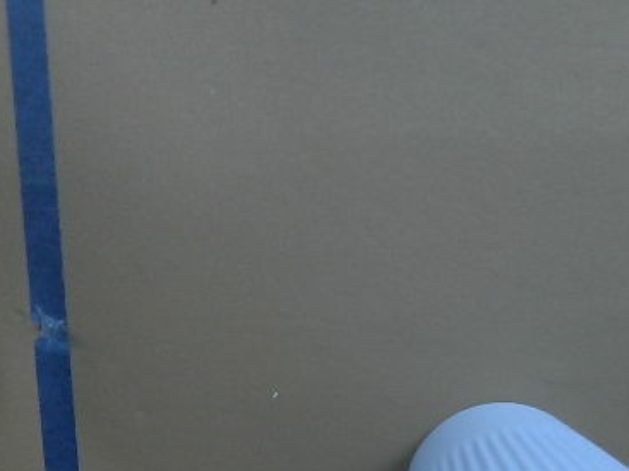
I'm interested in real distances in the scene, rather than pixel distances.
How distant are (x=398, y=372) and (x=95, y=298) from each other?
87 millimetres

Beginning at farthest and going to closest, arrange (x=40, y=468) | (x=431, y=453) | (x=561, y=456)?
(x=40, y=468) > (x=431, y=453) > (x=561, y=456)

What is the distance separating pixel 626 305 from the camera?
0.219 meters

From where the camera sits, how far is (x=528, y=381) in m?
0.222

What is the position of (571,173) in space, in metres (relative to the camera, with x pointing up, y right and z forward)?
(0.017, 0.070, 0.215)

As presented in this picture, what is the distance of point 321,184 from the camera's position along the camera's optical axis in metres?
0.218

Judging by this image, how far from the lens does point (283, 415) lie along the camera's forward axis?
225mm

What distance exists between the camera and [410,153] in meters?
0.216

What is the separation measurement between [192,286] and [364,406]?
59 mm

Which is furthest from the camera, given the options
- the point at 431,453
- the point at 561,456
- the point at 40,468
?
the point at 40,468

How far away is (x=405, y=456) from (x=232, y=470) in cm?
5.0

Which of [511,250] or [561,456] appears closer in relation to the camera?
[561,456]

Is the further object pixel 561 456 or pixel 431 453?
pixel 431 453

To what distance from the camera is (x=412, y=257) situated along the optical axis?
0.219m

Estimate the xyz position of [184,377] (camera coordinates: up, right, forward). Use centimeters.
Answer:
(-4.0, -3.7, 22.5)

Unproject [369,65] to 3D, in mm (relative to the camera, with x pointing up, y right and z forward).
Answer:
(45, 15, 214)

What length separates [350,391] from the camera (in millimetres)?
224

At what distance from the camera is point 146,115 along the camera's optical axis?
0.217m

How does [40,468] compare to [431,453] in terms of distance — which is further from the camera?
[40,468]

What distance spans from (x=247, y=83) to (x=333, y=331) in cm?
7.1

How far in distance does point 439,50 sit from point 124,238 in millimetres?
99

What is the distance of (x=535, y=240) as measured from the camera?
21.8 cm
